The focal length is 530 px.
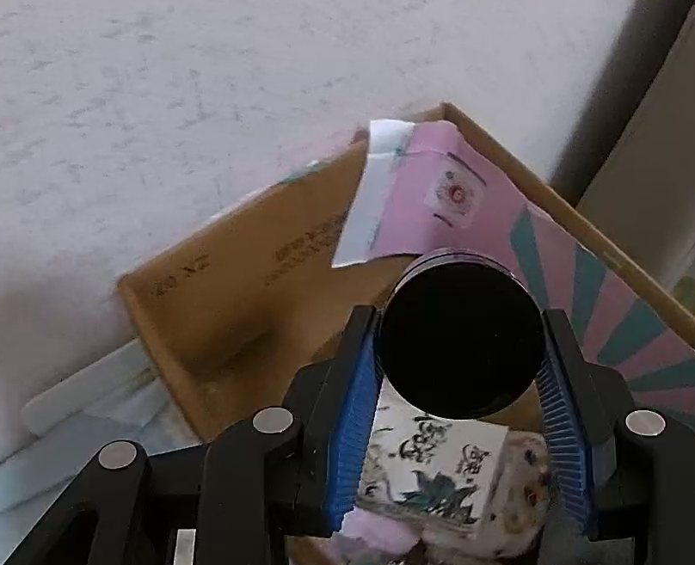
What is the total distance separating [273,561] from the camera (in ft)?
0.20

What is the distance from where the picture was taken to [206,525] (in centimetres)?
6.4

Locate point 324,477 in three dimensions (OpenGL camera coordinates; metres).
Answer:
(-0.004, -0.029, -0.075)

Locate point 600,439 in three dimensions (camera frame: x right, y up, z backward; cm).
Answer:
(3.8, -2.5, -7.2)

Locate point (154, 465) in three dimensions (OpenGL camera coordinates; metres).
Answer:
(-0.034, -0.031, -0.082)

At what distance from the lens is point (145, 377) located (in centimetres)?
26.4

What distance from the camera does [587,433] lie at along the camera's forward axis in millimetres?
74

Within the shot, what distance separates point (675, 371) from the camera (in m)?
0.19

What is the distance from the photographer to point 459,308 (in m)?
0.11

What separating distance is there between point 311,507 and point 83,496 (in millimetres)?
36

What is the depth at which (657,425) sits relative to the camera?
0.07 m

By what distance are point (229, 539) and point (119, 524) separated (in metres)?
0.02

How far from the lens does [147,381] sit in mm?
263

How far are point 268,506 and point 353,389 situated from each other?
0.03m

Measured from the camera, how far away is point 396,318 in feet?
0.38
